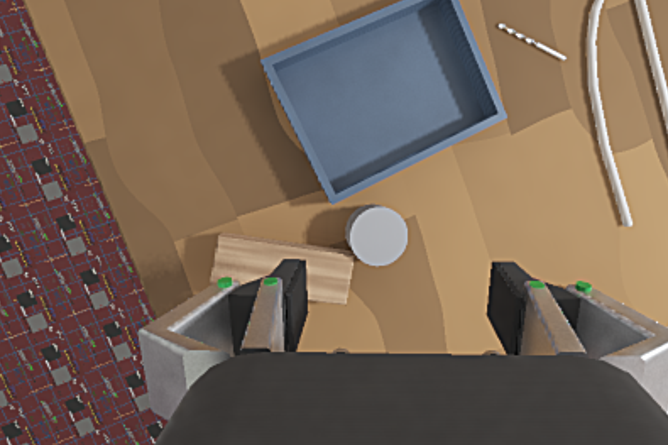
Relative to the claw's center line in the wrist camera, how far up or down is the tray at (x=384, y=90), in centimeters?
up 7.6
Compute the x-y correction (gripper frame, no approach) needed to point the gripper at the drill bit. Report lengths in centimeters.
right 9.9; up 10.9
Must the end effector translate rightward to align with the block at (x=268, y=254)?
No
